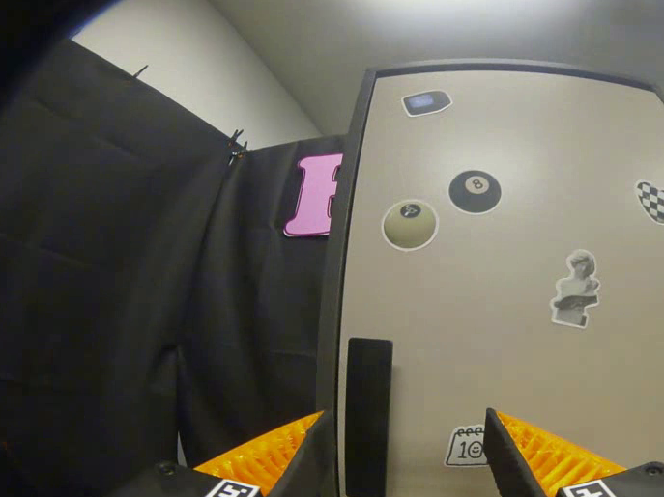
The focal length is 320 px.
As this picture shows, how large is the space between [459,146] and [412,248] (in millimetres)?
122

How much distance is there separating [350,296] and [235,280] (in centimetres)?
84.6

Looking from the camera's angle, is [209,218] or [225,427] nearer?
[225,427]

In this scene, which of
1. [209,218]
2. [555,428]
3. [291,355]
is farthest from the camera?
[209,218]

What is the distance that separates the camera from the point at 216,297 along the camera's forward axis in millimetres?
1022

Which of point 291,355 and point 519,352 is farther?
point 291,355

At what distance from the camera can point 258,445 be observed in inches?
4.02

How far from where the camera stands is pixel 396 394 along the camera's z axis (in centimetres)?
20.1

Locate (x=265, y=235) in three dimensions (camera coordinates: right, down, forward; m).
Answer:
(-0.226, -0.051, 1.024)

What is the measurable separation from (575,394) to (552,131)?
264mm

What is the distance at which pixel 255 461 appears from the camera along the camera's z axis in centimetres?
8.8

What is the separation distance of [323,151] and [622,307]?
1.054 m

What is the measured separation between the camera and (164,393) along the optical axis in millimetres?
832

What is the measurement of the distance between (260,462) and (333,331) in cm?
15.4

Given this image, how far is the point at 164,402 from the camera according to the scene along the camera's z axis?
81.2 cm

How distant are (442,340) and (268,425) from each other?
857mm

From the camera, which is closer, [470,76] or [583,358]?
[583,358]

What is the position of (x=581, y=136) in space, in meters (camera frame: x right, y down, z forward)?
(0.221, -0.134, 0.203)

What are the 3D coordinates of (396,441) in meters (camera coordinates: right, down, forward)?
(0.040, 0.164, 0.186)

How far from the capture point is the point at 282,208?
40.81 inches

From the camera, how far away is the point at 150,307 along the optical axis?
0.943 meters

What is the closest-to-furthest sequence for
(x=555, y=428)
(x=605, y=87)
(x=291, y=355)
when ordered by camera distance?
(x=555, y=428), (x=605, y=87), (x=291, y=355)

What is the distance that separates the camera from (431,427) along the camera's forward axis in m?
0.180
